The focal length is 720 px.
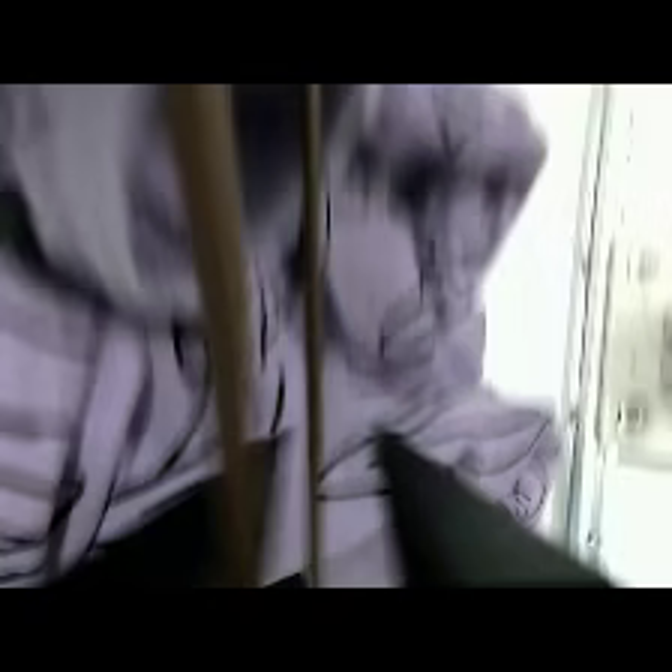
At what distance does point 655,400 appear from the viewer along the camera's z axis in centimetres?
33.5

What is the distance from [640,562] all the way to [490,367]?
4.90 inches

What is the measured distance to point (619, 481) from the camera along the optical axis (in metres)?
0.34

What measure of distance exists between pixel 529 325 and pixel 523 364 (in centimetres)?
1.8

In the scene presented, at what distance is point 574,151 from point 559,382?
0.364 ft

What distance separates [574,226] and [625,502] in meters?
0.13

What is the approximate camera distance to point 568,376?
1.098 feet

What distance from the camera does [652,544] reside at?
0.35 m

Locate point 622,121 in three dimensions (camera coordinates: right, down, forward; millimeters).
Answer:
(149, -109, 348)

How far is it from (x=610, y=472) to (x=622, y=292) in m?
0.08

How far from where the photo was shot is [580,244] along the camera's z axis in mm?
341

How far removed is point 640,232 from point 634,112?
2.36 inches

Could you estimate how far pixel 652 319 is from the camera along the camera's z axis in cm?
33.7

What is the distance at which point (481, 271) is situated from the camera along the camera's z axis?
27.4 centimetres

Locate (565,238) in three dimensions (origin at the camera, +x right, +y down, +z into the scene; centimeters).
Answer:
(11.9, -5.1, 34.0)

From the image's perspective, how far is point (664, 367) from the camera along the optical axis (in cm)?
33.6

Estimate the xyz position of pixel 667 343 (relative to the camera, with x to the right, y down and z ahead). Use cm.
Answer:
(16.6, -0.2, 33.7)

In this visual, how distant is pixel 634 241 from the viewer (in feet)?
1.11
